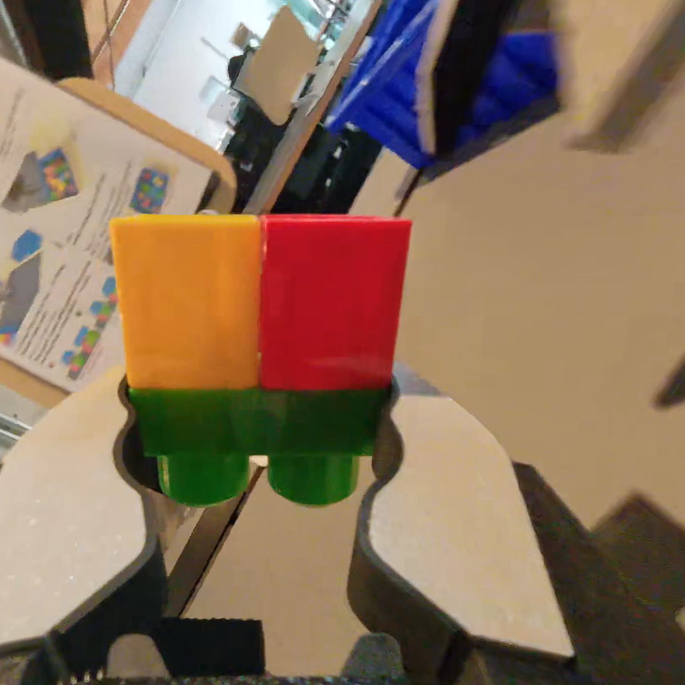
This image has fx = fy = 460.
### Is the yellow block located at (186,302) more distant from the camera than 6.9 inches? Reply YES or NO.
NO.

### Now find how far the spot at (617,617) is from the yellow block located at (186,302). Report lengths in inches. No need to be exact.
My estimate is 4 inches.

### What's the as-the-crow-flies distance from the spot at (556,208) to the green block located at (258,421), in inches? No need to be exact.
10 inches or so.

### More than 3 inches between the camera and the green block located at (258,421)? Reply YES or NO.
YES.

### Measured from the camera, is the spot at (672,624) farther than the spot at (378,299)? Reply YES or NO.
YES.

